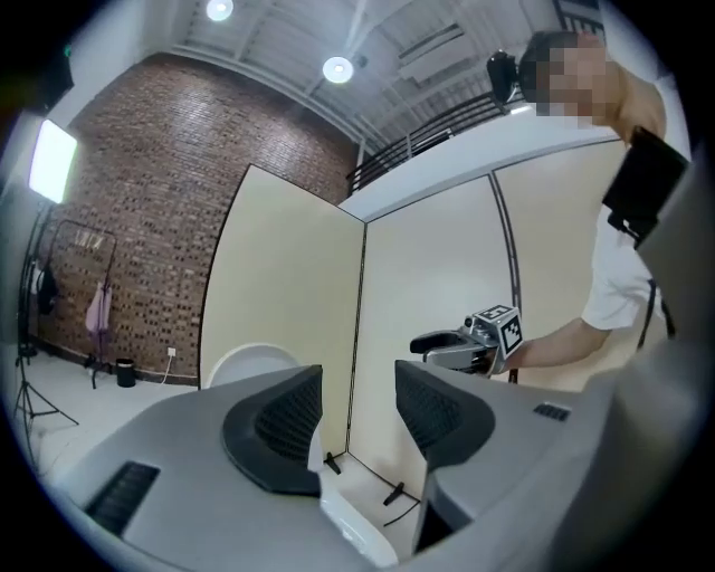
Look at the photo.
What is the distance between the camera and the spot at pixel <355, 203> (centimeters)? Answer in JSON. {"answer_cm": 255}
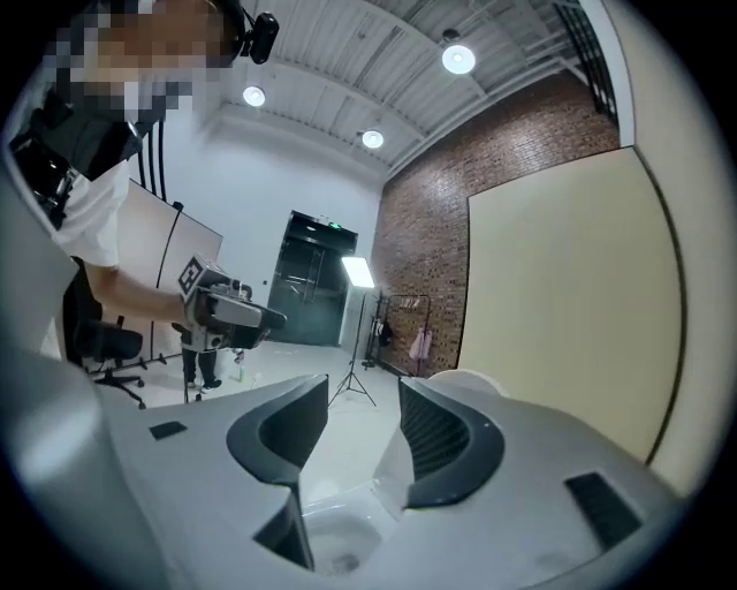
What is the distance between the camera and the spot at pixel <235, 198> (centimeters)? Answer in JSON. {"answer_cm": 322}
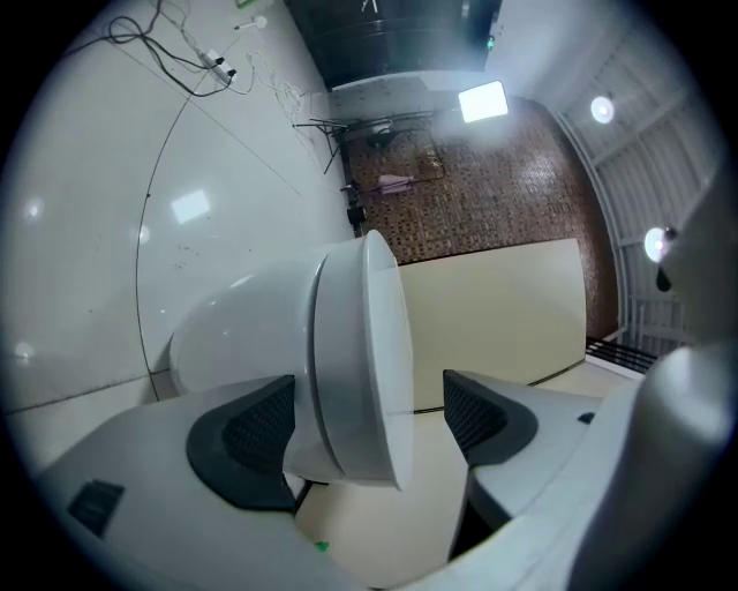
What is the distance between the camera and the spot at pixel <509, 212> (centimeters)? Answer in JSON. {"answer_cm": 212}
